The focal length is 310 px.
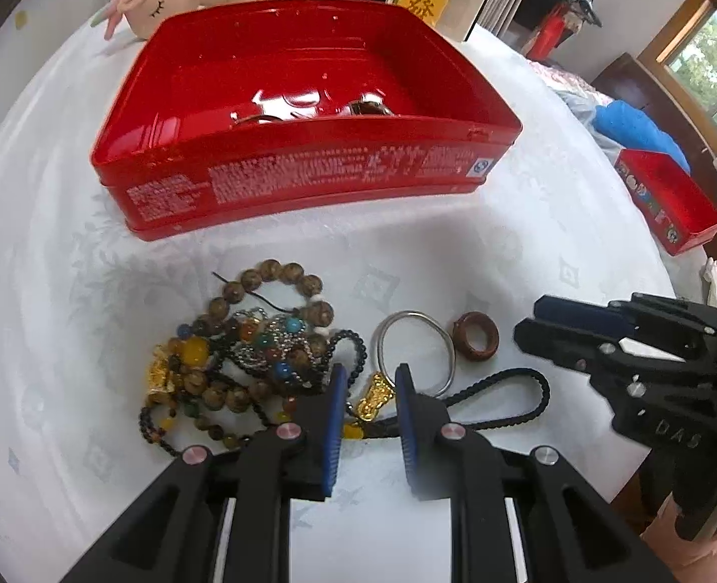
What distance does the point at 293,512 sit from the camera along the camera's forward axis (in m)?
0.118

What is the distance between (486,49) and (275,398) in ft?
1.947

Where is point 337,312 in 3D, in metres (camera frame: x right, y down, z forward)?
(-0.011, 0.011, 0.160)

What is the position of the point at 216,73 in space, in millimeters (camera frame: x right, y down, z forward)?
(-140, -214, 221)

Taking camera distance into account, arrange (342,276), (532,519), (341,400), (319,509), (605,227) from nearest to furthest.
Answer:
1. (532,519)
2. (341,400)
3. (319,509)
4. (342,276)
5. (605,227)

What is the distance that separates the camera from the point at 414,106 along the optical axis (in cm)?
24.6

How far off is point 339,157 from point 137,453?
0.610 feet

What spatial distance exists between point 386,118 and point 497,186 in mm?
139

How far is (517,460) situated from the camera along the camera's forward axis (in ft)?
0.218

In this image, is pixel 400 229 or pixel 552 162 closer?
pixel 400 229

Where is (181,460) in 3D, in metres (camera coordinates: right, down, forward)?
(-0.046, 0.043, 0.061)

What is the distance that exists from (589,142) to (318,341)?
1.611 ft

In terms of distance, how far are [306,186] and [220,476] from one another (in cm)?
14.3

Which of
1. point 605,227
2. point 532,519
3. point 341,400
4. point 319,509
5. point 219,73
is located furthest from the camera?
point 605,227

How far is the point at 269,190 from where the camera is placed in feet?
0.504

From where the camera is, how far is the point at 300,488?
0.211 ft

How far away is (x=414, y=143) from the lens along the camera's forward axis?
0.150 meters

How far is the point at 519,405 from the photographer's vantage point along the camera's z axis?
159 mm

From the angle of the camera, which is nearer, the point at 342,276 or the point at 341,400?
the point at 341,400

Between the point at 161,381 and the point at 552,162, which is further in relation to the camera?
the point at 552,162

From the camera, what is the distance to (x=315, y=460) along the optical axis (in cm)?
7.1

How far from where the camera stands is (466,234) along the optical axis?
19.8 cm

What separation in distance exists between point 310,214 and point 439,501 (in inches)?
7.04
